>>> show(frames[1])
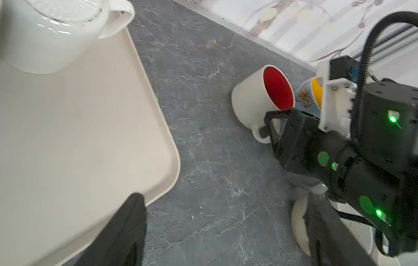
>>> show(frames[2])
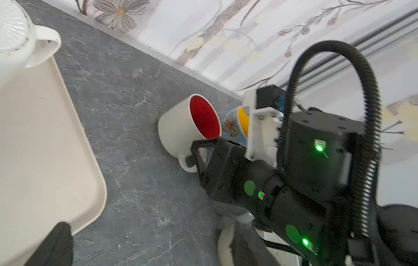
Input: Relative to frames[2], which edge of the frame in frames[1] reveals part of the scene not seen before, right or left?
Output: left
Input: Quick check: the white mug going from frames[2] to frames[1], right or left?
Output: right
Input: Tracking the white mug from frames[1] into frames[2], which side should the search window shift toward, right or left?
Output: left
